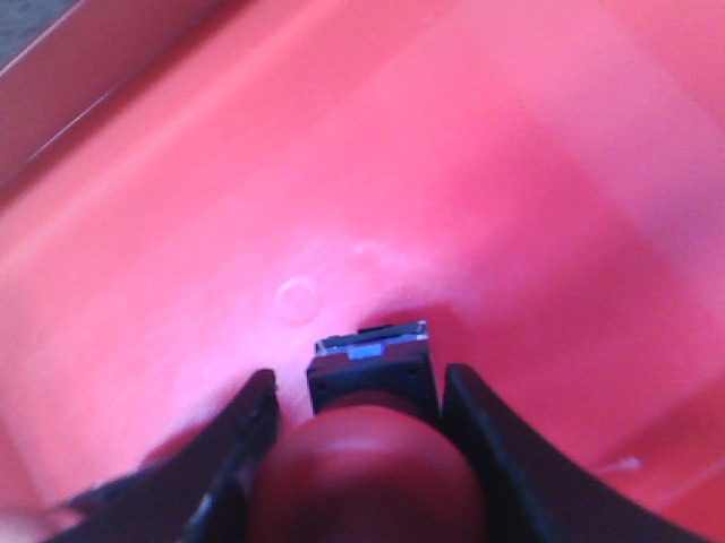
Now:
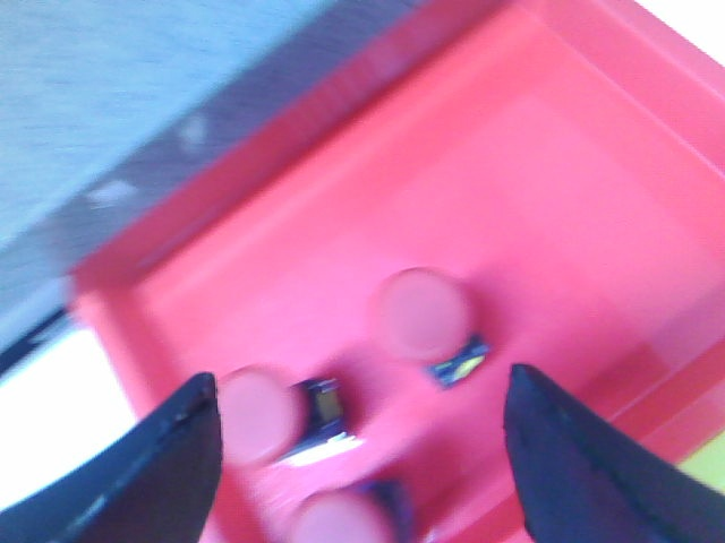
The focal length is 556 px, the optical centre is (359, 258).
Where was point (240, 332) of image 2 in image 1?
[83, 346]
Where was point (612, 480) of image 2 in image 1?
on the gripper
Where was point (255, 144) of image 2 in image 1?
[53, 38]
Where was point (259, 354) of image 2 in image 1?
[113, 382]
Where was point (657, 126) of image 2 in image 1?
out of view
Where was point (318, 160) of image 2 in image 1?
[192, 59]
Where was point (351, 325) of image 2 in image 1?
[251, 338]
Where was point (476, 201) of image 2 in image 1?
[448, 133]
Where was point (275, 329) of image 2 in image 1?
[135, 343]
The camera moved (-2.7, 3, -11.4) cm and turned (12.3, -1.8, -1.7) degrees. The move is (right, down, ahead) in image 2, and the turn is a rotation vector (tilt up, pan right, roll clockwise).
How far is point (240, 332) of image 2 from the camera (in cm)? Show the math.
In image 1: (83, 346)
Lens distortion: small
Without the rotation = (83, 346) rotated by (-12.3, 1.8, 1.7) degrees = (85, 464)
Shift in x = 85 - 240 = -155 px
Pixels from centre = 85 - 359 = -274 px
Depth = (focal length · move right - pixels from centre · move ahead) / shift = (556 · (-2.7) - (-274) · (-11.4)) / (-155) = (-1501.2 - 3123.6) / (-155) = -4624.8 / (-155) = 29.8 cm
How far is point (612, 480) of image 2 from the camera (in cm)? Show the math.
In image 1: it moves with the camera, so can't triangulate
Depth ≈ 7.3 cm
